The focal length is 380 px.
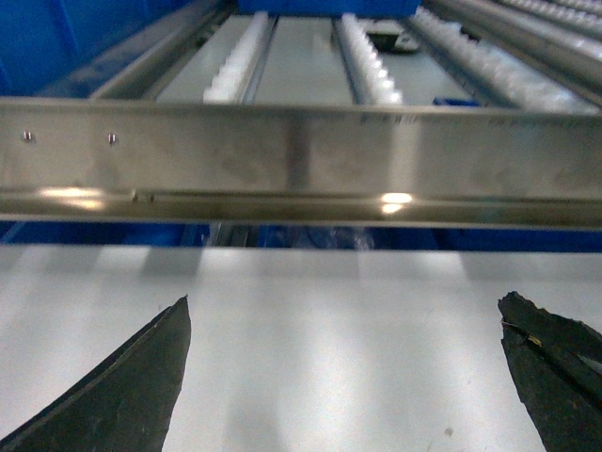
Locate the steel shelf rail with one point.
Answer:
[301,160]

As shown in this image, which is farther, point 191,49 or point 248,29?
point 248,29

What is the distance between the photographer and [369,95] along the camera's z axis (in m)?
0.375

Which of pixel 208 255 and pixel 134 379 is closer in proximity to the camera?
pixel 134 379

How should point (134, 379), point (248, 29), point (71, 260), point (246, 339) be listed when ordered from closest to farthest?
point (134, 379) < point (246, 339) < point (71, 260) < point (248, 29)

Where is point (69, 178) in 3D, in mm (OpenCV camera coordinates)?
(-171, -39, 268)

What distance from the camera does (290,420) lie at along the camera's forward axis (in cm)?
27.9

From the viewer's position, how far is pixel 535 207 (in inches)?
11.38

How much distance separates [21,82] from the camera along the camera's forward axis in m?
0.282

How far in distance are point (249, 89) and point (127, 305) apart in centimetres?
25.7

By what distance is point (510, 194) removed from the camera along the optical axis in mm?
279

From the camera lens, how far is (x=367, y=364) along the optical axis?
310mm

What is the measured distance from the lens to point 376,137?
247 mm

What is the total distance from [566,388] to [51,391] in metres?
0.343

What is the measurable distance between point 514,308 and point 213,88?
1.098 ft

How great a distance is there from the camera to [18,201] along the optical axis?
284mm

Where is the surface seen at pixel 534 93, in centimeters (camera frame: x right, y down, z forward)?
(21.3, -13.2, 35.5)

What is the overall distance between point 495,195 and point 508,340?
8.31 inches
